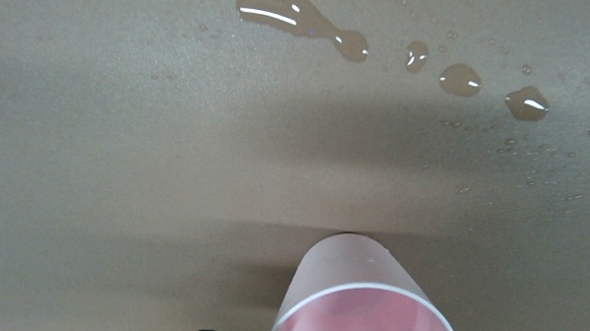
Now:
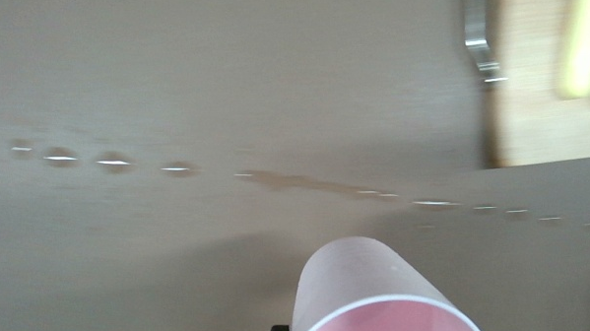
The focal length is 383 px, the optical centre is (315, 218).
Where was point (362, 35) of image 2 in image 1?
out of view
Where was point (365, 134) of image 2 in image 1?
out of view
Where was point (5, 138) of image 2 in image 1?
[400, 38]
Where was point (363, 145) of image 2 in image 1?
out of view
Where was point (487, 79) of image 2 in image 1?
out of view
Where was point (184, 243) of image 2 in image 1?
[562, 231]
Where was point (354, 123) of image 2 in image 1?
out of view
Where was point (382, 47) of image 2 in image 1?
out of view
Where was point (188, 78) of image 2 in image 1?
out of view
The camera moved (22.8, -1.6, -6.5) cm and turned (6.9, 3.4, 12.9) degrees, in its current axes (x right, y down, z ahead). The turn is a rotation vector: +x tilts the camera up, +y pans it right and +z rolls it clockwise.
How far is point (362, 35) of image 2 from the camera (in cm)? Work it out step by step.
Match in image 1: out of view, so can't triangulate
Estimated depth ≈ 27.5 cm
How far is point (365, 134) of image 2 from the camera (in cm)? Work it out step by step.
Match in image 1: out of view, so can't triangulate
Estimated depth ≈ 28.7 cm
